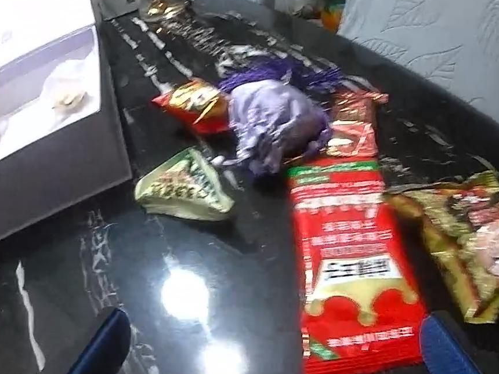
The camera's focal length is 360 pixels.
Q1. The arm nudges the small red-orange packet at [195, 103] directly toward the long red packet at [349, 262]. In which image direction does the small red-orange packet at [195, 103] move, left or right?
A1. right

Q2. For an arm entering from the right edge of the camera's view, which of the long red packet at [349, 262] or the purple cloth pouch is first in line?
A2. the long red packet

Q3. Scanning the image column by column from left to right, which do you reach first, the dark red packet at [352, 126] or the small red-orange packet at [195, 103]?
A3. the small red-orange packet

Q4. Of the two upright gridlines in a rule-of-thirds overlay, which one, right or left, is more distant from the green-brown snack bag at [487, 239]?
A4. left

Q5. Sweeping your eyes across the image from right to left, which do you reach first, the purple cloth pouch or the dark red packet at [352, 126]?
A5. the dark red packet

